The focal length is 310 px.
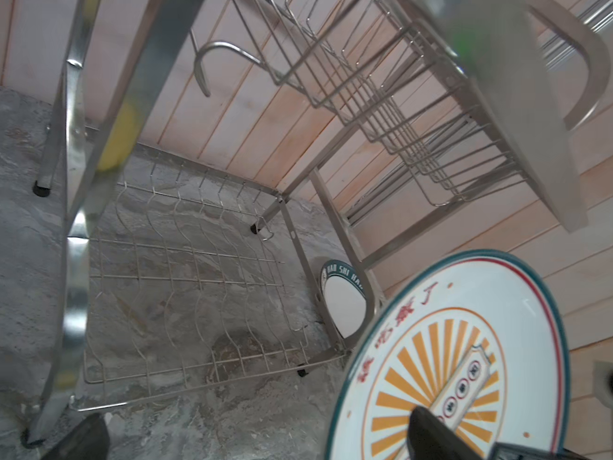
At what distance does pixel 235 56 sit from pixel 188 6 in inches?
16.54

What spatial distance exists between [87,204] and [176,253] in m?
0.259

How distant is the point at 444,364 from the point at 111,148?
212 millimetres

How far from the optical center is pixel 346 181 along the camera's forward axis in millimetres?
822

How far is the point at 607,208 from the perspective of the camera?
631 millimetres

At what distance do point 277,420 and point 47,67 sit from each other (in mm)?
508

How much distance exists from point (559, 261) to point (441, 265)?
0.615m

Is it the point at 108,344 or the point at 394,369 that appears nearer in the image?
the point at 394,369

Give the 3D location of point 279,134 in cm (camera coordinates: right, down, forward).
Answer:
(-5.7, -17.1, 61.9)

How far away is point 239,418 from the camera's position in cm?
32.9

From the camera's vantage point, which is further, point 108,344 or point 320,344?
point 320,344

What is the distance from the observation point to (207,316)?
372mm

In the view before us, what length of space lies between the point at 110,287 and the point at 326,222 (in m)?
0.539

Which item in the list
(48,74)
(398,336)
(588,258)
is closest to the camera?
(398,336)

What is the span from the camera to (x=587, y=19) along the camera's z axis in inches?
26.49

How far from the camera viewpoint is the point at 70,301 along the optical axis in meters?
0.136

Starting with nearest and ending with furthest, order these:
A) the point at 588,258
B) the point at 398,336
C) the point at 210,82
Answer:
1. the point at 398,336
2. the point at 210,82
3. the point at 588,258

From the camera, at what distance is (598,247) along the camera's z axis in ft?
2.060

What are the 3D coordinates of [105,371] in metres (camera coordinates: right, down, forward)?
(-0.184, 0.121, 0.256)

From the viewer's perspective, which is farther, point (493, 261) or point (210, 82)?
point (210, 82)

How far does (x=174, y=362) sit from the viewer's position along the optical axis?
12.16 inches

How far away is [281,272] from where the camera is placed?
1.740 ft

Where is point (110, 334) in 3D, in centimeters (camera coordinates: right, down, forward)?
(-19.2, 9.5, 27.7)
